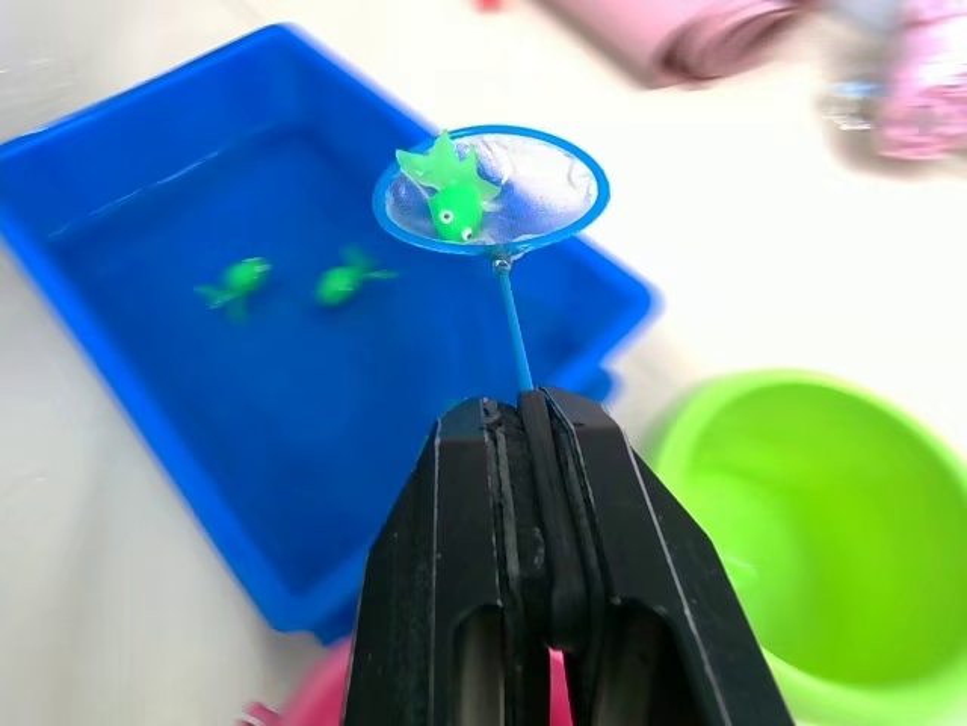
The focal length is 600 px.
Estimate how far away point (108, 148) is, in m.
0.316
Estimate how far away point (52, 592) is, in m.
0.244
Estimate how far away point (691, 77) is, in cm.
42.9
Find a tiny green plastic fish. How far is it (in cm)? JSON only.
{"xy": [244, 279], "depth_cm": 31.0}
